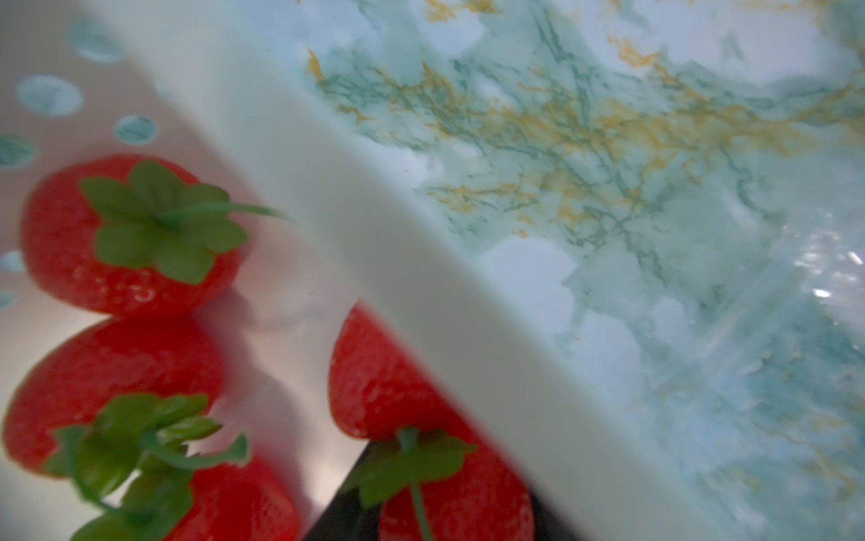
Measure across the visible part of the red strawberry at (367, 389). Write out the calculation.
Real size ≈ 2.3 cm
Edge pixels: (333, 416), (409, 357)
Size in pixels = sqrt((409 - 333)^2 + (416 - 357)^2) = 96 px
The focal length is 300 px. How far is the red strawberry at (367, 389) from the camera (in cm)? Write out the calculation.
Distance = focal length * real size / size in pixels = 300 * 2.3 / 96 = 7.2 cm
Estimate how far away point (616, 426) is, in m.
0.099
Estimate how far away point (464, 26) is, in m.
0.103
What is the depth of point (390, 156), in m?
0.104
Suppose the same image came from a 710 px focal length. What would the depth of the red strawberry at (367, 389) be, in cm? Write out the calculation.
Distance = focal length * real size / size in pixels = 710 * 2.3 / 96 = 17.0 cm
